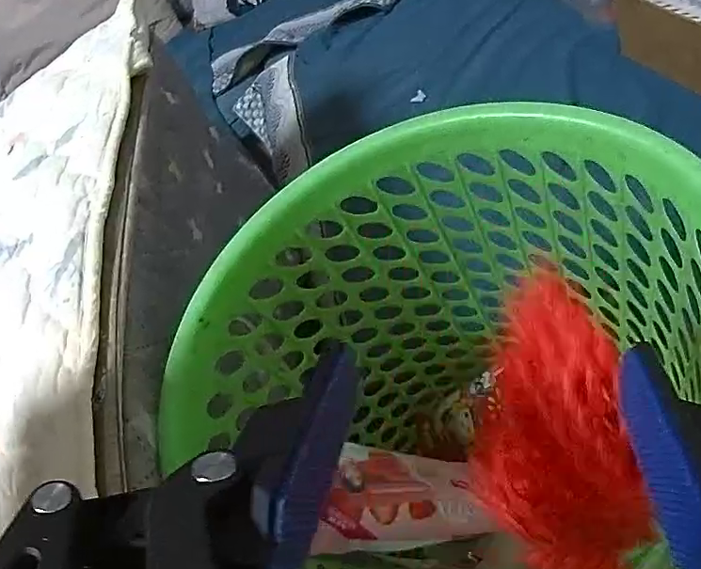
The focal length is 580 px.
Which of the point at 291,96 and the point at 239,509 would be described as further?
the point at 291,96

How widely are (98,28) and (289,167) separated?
362 mm

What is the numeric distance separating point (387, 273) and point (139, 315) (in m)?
0.150

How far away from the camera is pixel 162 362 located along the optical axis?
0.293 m

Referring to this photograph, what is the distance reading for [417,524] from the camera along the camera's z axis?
280 millimetres

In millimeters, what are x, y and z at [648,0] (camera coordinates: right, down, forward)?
(363, -355, 592)

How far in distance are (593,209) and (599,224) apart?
0.55 inches

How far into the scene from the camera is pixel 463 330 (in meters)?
0.404

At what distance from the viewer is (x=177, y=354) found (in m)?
0.279

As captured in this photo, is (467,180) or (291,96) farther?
(291,96)

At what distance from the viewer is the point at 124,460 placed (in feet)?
0.746

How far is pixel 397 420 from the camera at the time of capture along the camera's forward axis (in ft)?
1.341

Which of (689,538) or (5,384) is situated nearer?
(689,538)

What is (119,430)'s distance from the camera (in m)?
0.236

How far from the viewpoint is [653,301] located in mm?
286

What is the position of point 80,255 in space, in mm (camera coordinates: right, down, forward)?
(-158, -12, 310)

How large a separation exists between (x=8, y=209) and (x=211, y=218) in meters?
0.179

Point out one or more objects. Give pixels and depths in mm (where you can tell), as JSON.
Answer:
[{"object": "green basket", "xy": [258, 249], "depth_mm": 308}, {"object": "cardboard box", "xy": [690, 55], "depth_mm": 538}, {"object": "blue mattress", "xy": [531, 42], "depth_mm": 744}, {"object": "red foam net", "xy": [564, 447]}, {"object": "pink wrapper", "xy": [408, 508], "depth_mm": 282}]
